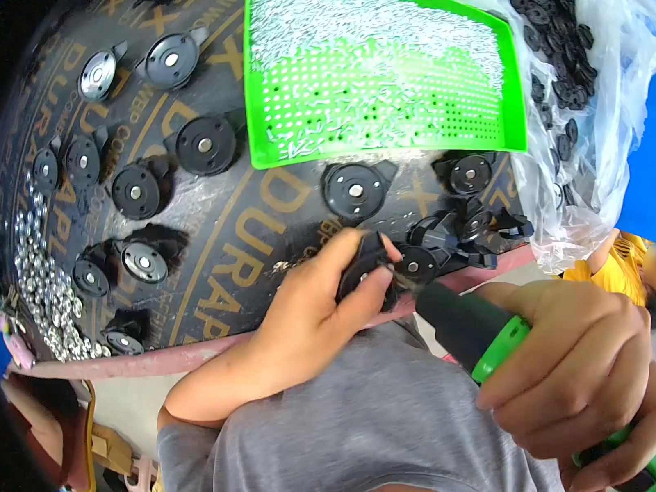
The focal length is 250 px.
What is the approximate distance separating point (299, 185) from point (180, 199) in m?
0.096

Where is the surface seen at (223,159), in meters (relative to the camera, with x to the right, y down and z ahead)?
(-0.073, -0.058, 0.155)

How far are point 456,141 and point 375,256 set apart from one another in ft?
0.434

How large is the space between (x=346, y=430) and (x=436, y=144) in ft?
0.795

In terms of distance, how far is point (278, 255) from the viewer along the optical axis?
0.201 meters

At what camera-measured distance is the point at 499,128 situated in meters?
0.193

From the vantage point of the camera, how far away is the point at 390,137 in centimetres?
17.6

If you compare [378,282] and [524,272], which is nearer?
[378,282]

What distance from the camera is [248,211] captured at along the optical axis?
0.185 m

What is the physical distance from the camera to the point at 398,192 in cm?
20.6

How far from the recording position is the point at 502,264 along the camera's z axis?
258 mm

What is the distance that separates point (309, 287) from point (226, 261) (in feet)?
0.275

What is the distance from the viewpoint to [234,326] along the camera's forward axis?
0.688ft

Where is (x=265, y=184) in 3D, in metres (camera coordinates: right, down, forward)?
(-0.048, -0.046, 0.182)

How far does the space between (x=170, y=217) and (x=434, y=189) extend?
227mm

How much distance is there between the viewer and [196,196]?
0.562 ft

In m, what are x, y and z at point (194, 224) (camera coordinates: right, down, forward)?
(-0.105, -0.016, 0.177)

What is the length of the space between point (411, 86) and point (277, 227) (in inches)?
6.15

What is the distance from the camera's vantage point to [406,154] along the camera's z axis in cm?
19.6
